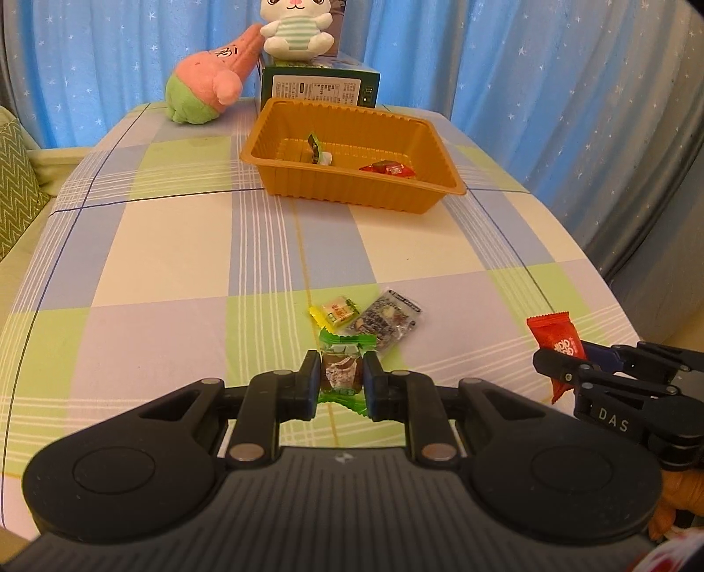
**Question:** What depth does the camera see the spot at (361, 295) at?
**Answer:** The depth is 0.321 meters.

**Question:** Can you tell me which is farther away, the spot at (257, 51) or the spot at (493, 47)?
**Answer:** The farther one is the spot at (493, 47).

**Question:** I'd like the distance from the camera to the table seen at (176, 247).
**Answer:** Roughly 0.323 meters from the viewpoint.

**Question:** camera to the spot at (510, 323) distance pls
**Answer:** The camera is 0.325 meters from the spot at (510, 323).

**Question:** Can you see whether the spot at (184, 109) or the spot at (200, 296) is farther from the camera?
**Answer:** The spot at (184, 109), it's more distant.

